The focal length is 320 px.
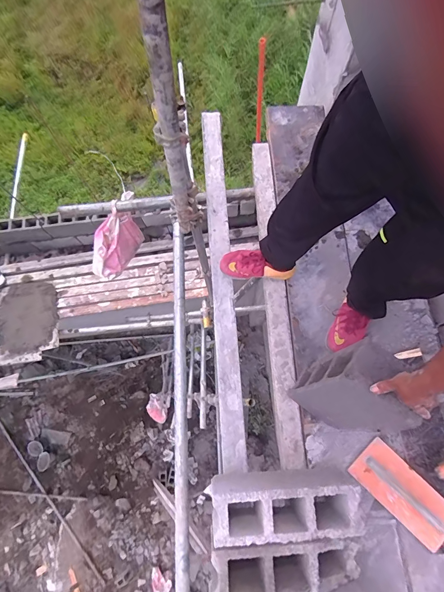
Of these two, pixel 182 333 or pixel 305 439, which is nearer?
pixel 305 439

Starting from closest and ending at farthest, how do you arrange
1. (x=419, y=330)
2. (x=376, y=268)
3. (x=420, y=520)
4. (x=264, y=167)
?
(x=376, y=268) < (x=420, y=520) < (x=419, y=330) < (x=264, y=167)

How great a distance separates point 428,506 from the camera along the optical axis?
3.413 ft

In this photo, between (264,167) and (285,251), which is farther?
(264,167)

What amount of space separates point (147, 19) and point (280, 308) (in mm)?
923

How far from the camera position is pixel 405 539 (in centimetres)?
103.6

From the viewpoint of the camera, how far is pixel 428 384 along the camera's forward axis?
0.563 meters

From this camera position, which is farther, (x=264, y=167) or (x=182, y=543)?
(x=264, y=167)

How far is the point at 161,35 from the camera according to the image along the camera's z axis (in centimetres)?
59.6

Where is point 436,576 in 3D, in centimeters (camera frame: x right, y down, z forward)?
(67.6, 88.4, 101.1)

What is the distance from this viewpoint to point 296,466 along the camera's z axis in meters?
1.077

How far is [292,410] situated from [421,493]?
48.0 centimetres

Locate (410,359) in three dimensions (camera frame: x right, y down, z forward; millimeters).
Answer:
(691, 232, 1176)

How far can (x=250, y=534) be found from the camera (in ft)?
2.820

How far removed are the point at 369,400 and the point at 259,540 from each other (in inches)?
18.80

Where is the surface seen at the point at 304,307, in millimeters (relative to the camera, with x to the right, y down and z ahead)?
(319, 46, 1246)

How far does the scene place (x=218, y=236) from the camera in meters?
1.291

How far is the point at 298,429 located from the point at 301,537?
0.321m

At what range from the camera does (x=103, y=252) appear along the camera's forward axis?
1.470 meters

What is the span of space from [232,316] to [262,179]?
24.64 inches

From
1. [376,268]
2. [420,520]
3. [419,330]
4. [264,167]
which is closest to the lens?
[376,268]

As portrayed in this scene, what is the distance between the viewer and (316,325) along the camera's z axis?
4.072ft

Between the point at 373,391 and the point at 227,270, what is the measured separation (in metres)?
0.667
